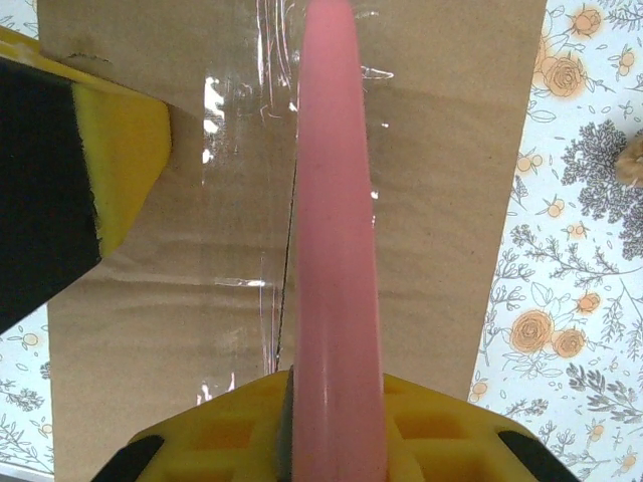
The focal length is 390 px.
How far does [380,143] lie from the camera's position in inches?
4.36

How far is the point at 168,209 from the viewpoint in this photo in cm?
10.8

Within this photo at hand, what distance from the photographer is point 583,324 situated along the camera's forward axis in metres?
0.339

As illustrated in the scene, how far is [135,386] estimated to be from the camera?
0.119 m

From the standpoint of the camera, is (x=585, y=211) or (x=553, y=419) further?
(x=553, y=419)

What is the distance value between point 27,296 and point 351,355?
0.061 meters

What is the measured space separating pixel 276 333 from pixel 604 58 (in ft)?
1.059

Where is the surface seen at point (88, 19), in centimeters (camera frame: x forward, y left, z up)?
(9.6, 5.8, 5.5)

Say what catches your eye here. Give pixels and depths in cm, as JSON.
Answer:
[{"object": "pink utility knife", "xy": [334, 201], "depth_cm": 6.1}]

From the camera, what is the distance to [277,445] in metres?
0.061

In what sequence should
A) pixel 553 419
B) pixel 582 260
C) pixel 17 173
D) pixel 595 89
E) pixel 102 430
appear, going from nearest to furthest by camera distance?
pixel 17 173 → pixel 102 430 → pixel 595 89 → pixel 582 260 → pixel 553 419

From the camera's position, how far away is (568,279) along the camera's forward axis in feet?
1.069

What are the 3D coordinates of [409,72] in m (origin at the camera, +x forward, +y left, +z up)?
(0.107, -0.023, 0.046)

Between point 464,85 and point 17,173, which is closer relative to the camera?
point 17,173

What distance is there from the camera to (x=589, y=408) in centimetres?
36.1

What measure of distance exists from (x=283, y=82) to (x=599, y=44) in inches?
11.67

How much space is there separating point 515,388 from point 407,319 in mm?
282

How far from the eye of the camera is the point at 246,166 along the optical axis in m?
0.108
